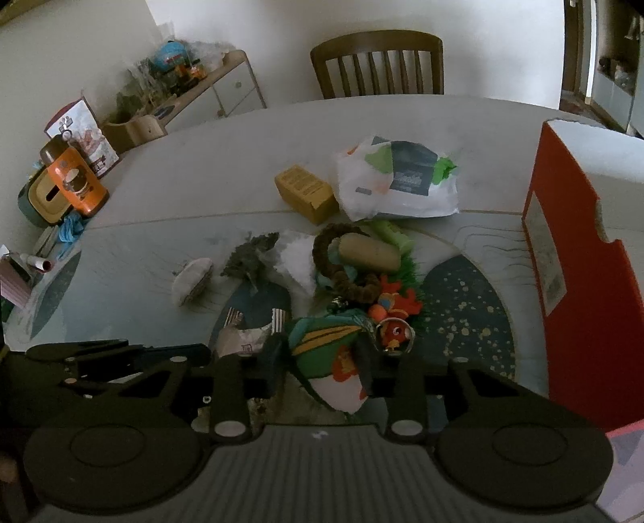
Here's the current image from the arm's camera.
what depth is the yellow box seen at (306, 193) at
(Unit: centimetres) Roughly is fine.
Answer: It's roughly 29 cm from the lens.
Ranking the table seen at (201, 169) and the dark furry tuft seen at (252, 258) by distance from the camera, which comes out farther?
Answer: It's the table.
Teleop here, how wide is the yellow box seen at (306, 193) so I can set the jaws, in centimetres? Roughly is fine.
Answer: I'd estimate 4 cm.
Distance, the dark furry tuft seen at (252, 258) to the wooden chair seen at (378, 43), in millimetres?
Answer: 988 mm or so.
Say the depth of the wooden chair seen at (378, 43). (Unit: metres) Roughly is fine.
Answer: It's roughly 0.82 m from the lens.
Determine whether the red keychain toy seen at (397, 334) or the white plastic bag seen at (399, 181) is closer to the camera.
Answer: The red keychain toy, I think.
